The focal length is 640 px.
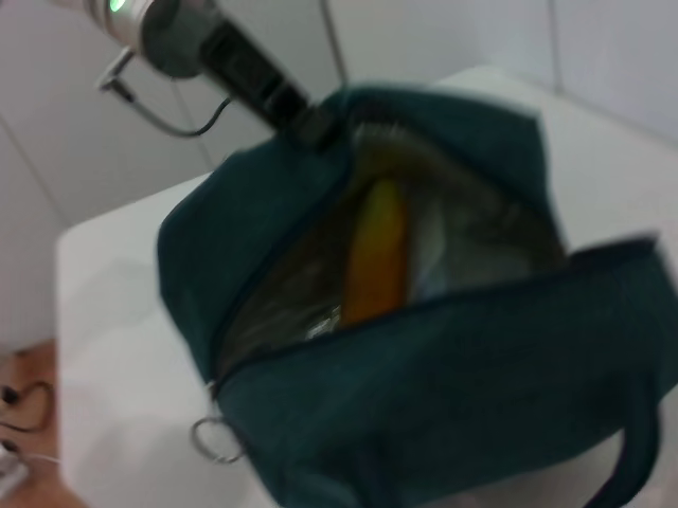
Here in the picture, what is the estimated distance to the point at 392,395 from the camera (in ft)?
0.810

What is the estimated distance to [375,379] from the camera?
0.247 meters

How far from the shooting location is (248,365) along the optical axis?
11.02 inches

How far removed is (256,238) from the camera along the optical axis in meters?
0.319

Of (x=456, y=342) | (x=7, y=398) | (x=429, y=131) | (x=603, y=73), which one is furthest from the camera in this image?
(x=7, y=398)

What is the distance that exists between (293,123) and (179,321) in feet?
0.408

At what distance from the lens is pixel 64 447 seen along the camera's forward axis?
491mm

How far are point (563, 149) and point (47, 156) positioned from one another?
4.002 ft

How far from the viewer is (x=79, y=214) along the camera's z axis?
1569mm

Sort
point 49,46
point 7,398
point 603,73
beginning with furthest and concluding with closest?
point 7,398
point 49,46
point 603,73

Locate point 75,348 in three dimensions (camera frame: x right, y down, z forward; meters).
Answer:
(-0.242, 0.083, 0.580)

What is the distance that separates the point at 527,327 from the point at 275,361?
0.103m

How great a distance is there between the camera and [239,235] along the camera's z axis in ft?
1.056

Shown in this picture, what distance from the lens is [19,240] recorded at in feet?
5.126

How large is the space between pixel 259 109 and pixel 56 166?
127.9 centimetres

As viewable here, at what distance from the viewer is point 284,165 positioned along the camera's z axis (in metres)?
0.346

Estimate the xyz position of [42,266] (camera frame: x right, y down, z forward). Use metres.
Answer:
(-0.760, 0.025, 1.622)

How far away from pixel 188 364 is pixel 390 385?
0.323 meters

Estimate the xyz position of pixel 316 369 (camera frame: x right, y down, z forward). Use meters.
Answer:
(-0.012, 0.046, 0.258)

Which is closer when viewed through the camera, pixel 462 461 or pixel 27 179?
pixel 462 461

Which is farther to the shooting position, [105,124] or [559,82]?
[105,124]

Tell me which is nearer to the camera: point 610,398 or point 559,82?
point 610,398

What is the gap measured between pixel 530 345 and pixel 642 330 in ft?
0.144
